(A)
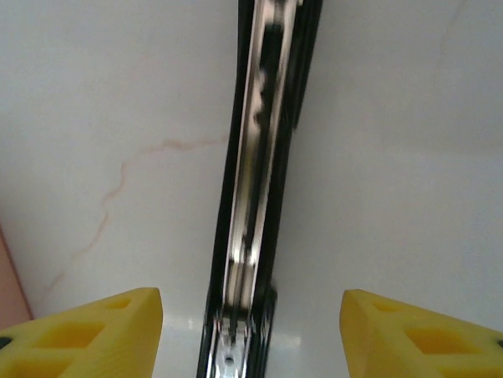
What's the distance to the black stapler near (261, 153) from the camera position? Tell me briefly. The black stapler near (261, 153) sits about 0.112 meters away.
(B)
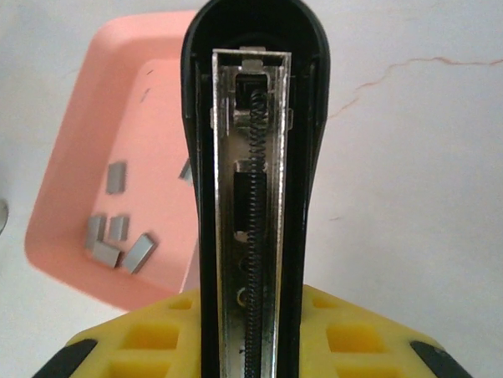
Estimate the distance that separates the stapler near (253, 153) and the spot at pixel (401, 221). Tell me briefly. It comes to 0.140 meters.
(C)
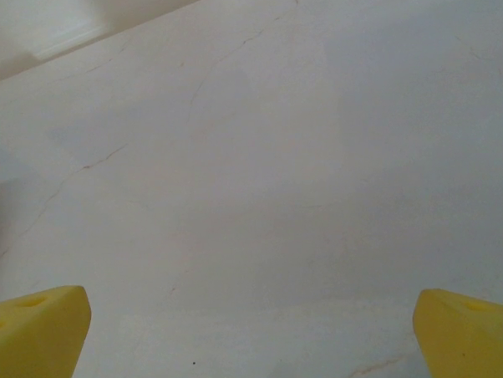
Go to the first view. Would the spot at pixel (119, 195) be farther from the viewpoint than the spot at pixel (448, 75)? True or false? true
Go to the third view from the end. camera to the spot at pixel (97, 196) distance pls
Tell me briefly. 0.154 meters or so.
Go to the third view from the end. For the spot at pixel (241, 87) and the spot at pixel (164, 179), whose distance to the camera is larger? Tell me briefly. The spot at pixel (164, 179) sits farther back.
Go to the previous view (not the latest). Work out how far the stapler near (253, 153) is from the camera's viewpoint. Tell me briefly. Somewhere near 0.060 meters.
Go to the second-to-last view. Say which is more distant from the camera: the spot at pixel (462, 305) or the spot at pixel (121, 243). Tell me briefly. It would be the spot at pixel (121, 243).
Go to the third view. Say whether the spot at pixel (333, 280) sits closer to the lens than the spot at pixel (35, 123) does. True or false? true
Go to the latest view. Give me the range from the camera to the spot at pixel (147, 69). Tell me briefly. The spot at pixel (147, 69) sits about 0.347 meters away.
